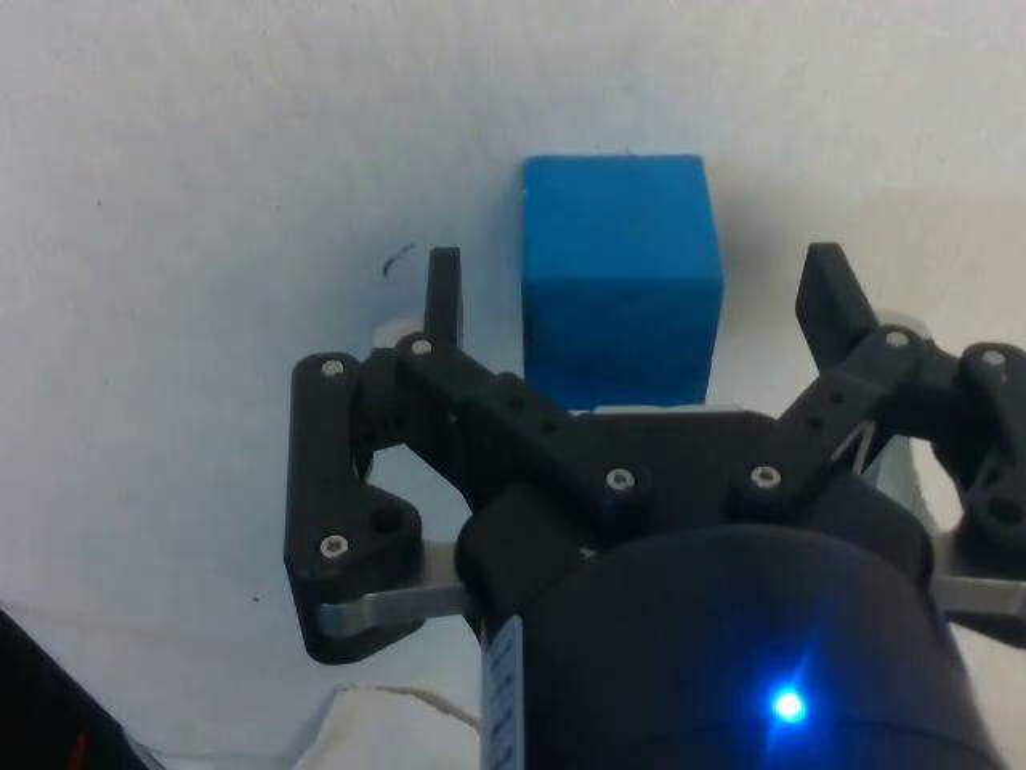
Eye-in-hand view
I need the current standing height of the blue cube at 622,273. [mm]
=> The blue cube at 622,273 rises 52mm from the table.
